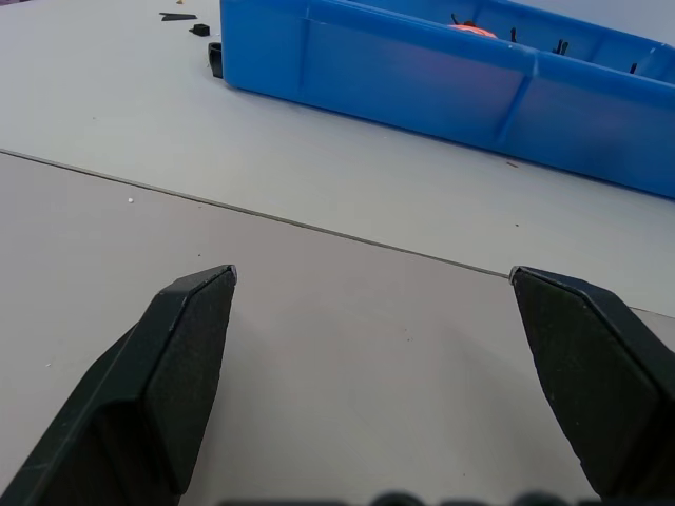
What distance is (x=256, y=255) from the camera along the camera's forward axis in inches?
5.53

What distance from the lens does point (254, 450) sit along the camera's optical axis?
92 millimetres

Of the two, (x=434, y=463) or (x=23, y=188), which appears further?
(x=23, y=188)

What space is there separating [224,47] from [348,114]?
7.7cm

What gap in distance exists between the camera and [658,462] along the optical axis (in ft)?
0.202

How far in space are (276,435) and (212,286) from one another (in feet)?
0.127

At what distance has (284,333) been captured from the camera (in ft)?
0.386

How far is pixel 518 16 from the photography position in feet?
1.307

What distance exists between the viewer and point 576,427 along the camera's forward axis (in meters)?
0.074

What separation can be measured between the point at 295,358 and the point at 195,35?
0.304 metres

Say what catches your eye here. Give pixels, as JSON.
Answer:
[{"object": "blue bin", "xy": [443, 80]}]

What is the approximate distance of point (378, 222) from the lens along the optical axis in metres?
0.172

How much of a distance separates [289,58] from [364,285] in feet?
0.477

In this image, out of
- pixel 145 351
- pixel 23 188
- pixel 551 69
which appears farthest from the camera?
pixel 551 69

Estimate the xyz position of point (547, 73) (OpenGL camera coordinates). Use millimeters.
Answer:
(109, 94, -213)

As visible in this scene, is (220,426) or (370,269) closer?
(220,426)

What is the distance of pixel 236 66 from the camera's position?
0.229 metres

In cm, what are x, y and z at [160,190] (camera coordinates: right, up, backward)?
(-6.7, 2.4, -15.7)
